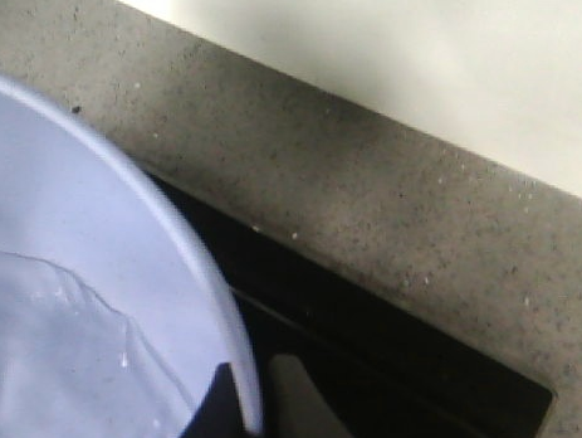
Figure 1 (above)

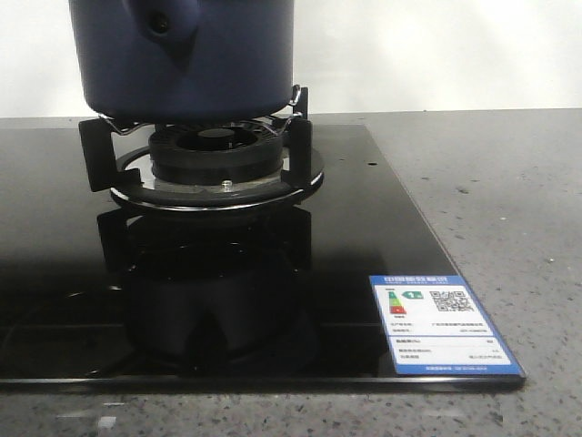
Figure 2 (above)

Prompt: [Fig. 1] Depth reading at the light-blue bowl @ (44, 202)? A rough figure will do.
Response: 14 cm

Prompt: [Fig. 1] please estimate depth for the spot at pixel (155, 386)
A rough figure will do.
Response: 15 cm

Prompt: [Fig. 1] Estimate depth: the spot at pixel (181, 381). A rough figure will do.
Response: 14 cm

